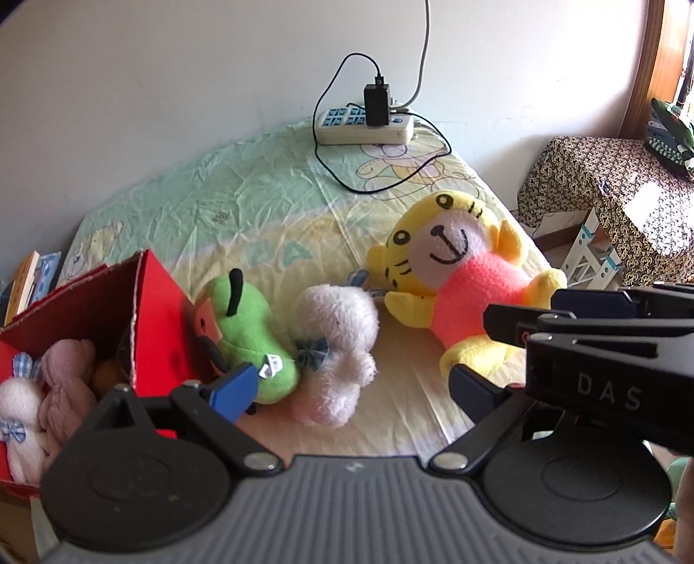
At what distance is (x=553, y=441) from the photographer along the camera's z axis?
0.193 ft

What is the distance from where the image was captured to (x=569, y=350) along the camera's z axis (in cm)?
7.1

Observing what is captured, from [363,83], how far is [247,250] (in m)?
0.432

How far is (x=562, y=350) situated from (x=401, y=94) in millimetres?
680

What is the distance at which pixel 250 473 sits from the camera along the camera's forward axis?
5.5cm

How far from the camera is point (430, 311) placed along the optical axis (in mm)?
268

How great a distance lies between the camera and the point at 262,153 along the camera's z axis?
1.740 feet

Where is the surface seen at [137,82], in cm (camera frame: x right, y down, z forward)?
(-40.5, -37.9, 39.5)

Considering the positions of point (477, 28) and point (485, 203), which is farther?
point (477, 28)

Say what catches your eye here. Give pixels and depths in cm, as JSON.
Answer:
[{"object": "bed", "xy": [404, 417], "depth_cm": 25.9}, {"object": "power strip", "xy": [365, 126], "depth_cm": 48.4}, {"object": "green toy", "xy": [252, 334], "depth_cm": 24.2}, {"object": "red box", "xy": [161, 313], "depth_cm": 22.6}]

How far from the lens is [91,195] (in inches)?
20.31

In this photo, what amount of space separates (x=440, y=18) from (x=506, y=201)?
646 mm

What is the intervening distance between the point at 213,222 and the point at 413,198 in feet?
0.947

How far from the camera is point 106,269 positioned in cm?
22.4

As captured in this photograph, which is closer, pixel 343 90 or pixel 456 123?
pixel 343 90

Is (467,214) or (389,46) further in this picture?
(389,46)

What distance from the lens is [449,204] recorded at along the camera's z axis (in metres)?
0.278

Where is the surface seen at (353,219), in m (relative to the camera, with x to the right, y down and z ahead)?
(-0.005, -0.086, 0.400)
